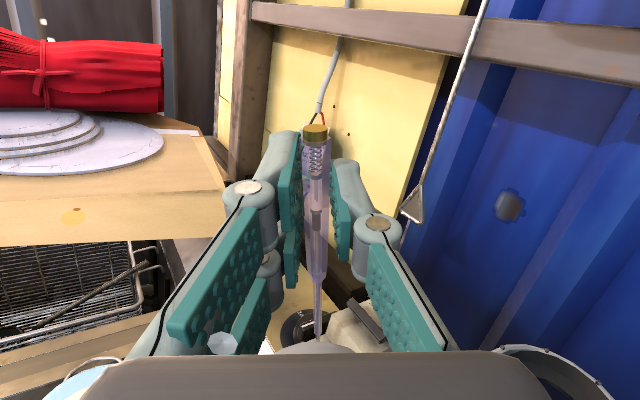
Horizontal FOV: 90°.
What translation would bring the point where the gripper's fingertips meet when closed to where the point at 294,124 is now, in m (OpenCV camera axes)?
(-0.040, -0.122, 0.389)

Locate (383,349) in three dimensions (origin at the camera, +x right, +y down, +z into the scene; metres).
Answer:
(0.038, 0.089, 0.189)

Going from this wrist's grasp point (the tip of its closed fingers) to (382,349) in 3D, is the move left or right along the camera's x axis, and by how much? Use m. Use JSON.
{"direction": "right", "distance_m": 0.039}

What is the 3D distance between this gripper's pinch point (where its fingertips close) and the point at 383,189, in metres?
0.252

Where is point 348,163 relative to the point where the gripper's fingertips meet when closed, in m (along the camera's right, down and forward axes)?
(0.014, -0.014, 0.003)

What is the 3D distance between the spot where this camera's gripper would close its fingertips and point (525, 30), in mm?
176

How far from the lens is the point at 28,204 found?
30.1 centimetres

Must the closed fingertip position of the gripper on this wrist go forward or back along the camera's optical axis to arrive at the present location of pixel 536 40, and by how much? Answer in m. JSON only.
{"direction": "forward", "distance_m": 0.059}

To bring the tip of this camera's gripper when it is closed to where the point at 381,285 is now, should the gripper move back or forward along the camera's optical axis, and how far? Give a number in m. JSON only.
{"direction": "back", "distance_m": 0.048}

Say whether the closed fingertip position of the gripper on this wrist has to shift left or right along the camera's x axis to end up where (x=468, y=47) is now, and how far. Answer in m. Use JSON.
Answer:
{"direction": "right", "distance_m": 0.100}

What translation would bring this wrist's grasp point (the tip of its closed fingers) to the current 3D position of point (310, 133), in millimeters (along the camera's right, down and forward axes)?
(-2, -24, -8)

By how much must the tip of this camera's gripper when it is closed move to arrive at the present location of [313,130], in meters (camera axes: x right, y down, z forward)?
(-0.001, -0.026, -0.007)

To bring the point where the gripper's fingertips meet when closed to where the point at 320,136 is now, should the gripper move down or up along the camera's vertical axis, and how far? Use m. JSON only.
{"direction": "up", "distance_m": 0.023}

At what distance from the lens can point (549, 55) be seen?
18.8 cm

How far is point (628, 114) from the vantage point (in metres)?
0.206

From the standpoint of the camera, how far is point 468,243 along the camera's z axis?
0.318 meters
